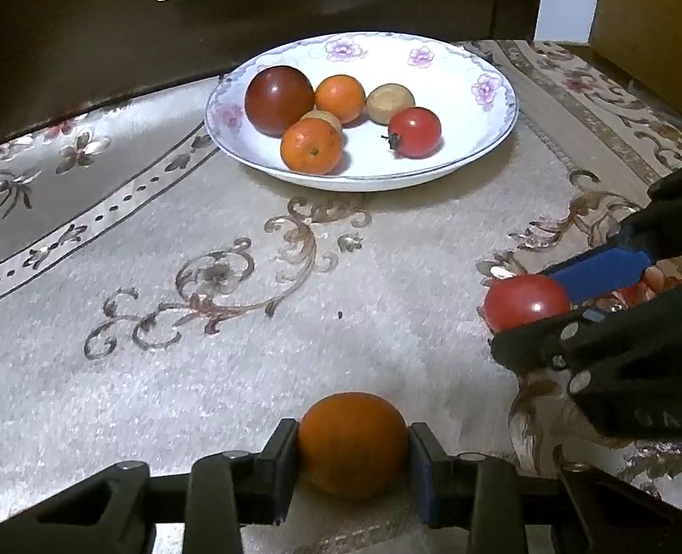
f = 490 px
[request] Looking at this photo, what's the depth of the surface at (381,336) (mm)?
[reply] It's 193 millimetres away.
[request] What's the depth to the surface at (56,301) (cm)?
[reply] The depth is 21.1 centimetres.
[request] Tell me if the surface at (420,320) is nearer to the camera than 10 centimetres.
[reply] Nope
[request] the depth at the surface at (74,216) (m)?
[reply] Its depth is about 0.255 metres.
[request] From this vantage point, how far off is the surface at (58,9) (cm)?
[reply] Around 26.0 centimetres.
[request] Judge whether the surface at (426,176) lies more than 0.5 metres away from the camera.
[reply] Nope
